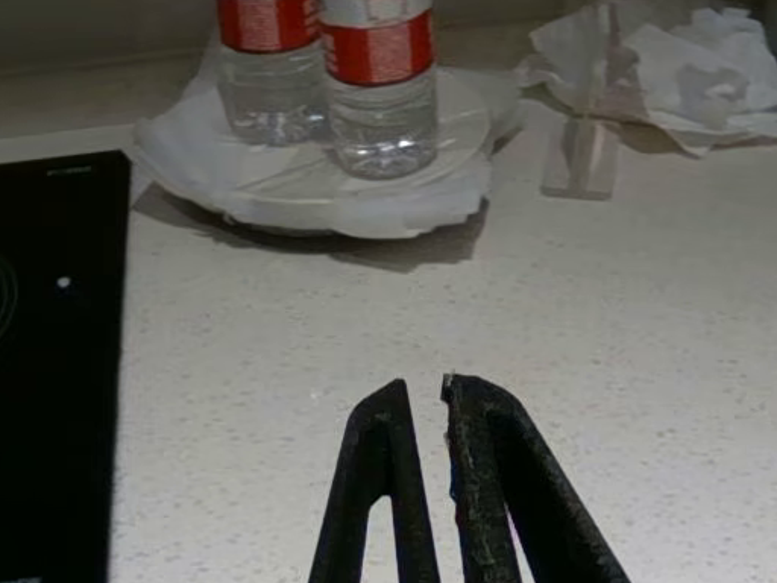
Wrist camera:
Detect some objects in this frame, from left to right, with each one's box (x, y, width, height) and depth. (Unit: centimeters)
crumpled white tissue: [131, 59, 386, 181], 58.8 cm
white plate: [226, 68, 267, 140], 59.4 cm

